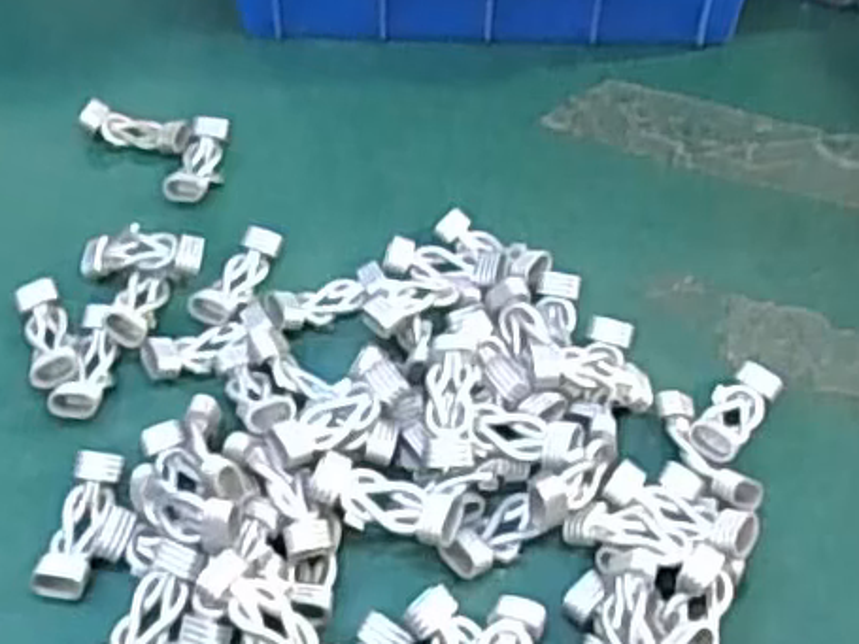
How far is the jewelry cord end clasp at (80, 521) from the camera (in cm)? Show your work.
Endpoints: (103, 452), (53, 600)
Physical size ≈ 4.6 cm
Size in the image = √((103 − 53)² + (600 − 452)²) = 156 px
Focal length ≈ 1130 px
Distance = focal length × physical size / size in the image = 1130 × 4.6 / 156 = 33.3 cm
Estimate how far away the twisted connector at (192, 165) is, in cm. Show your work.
Endpoints: (222, 117), (181, 203)
Physical size ≈ 3.8 cm
Size in the image = √((222 − 181)² + (203 − 117)²) = 95 px
Distance = focal length × physical size / size in the image = 1130 × 3.8 / 95 = 45.2 cm
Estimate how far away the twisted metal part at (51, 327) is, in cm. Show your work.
Endpoints: (38, 278), (58, 386)
Physical size ≈ 3.7 cm
Size in the image = √((58 − 38)² + (386 − 278)²) = 110 px
Distance = focal length × physical size / size in the image = 1130 × 3.7 / 110 = 38.0 cm
